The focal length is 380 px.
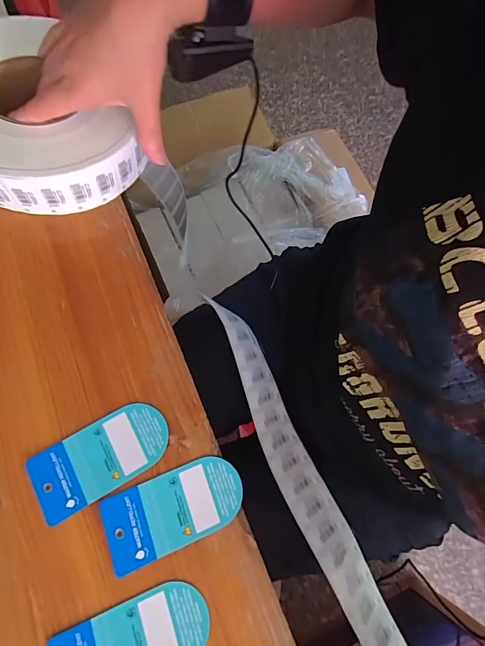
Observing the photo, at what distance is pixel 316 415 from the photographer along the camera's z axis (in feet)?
1.60

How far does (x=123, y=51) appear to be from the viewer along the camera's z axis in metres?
0.24

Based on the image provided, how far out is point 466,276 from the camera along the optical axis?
0.615ft

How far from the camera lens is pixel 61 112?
0.27m

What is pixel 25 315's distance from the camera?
0.30m

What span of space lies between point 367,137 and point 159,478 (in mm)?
1381

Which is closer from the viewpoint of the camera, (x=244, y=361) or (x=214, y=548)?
(x=214, y=548)

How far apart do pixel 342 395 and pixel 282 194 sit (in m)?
0.58

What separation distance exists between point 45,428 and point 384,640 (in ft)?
1.05

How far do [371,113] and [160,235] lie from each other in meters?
1.03

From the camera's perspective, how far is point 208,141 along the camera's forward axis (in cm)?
88.0

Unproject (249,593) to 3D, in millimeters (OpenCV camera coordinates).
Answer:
(5, 178, 267)

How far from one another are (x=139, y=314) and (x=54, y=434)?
10.5 cm

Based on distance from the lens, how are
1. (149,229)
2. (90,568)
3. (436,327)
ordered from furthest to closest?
(149,229), (90,568), (436,327)

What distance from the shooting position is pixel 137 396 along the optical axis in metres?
0.29

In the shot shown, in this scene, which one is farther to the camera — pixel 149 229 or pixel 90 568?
pixel 149 229

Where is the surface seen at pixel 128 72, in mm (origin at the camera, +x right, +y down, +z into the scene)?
(-79, -175, 247)

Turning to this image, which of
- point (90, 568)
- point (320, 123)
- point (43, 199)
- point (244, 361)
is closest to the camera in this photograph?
point (90, 568)

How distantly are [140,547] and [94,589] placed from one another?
0.04 metres

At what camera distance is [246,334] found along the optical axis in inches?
15.63

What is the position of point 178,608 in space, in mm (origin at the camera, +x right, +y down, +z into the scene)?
(-41, 180, 257)

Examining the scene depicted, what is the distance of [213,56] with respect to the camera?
0.29m

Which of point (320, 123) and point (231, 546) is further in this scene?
point (320, 123)
